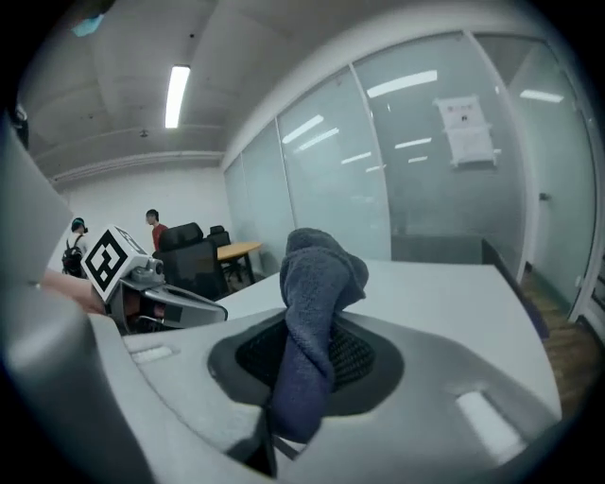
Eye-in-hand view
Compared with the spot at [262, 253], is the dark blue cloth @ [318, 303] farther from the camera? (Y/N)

N

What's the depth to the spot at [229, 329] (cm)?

6.3 cm

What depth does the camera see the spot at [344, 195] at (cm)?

132.9 cm

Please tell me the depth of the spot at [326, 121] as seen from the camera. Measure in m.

1.233 m

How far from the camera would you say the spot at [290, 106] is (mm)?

1458 mm

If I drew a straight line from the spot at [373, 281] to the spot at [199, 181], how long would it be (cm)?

409.7 cm

